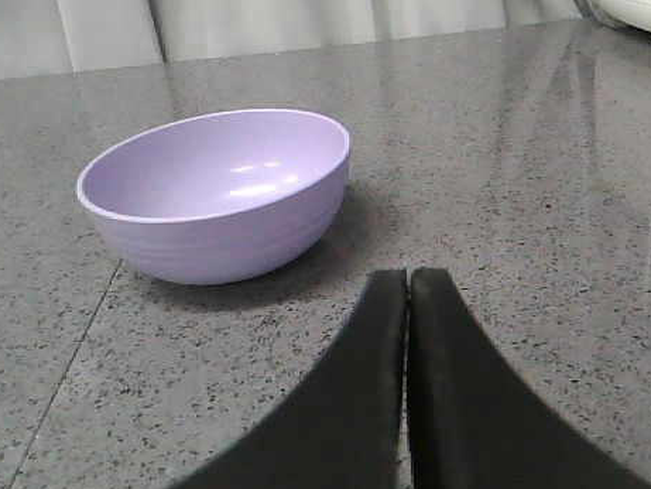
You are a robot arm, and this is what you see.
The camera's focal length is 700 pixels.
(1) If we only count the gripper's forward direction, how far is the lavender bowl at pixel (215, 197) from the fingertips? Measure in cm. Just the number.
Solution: 26.6
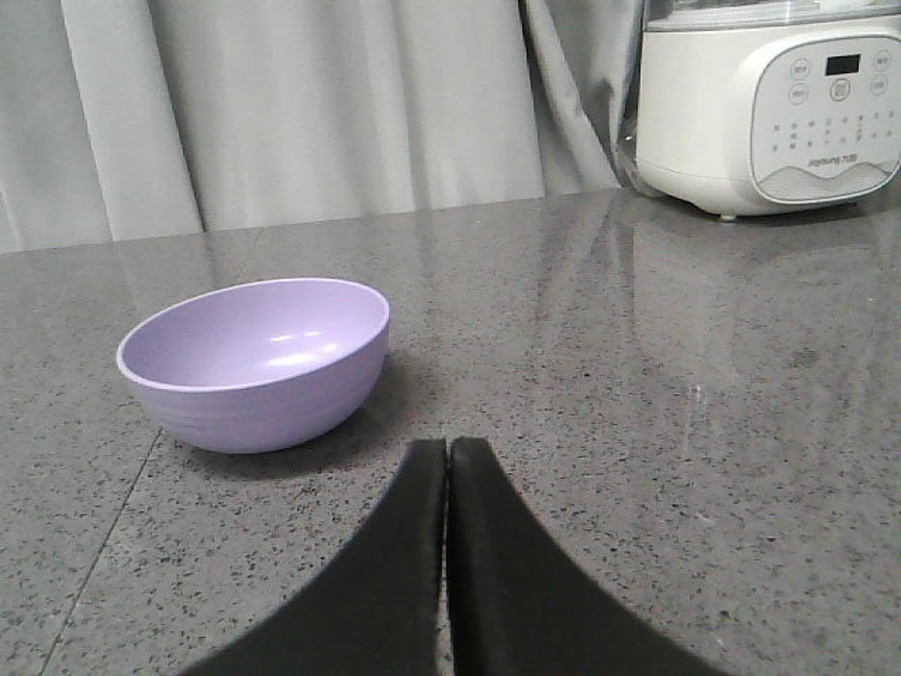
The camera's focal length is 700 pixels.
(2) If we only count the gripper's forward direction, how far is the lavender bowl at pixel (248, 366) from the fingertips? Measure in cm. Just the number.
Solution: 26.5
